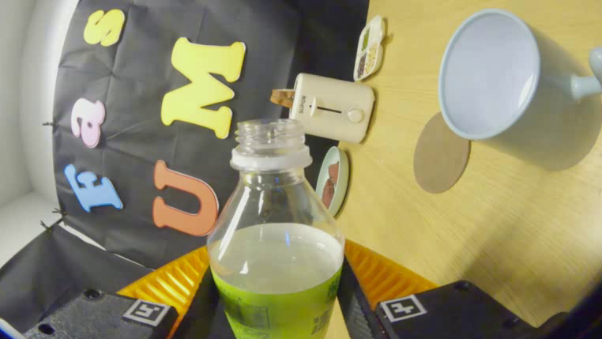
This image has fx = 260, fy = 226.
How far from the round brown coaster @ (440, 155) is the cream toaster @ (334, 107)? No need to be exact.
0.25 metres
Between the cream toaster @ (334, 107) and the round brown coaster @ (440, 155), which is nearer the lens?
the round brown coaster
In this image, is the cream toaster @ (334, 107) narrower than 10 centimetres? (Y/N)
N
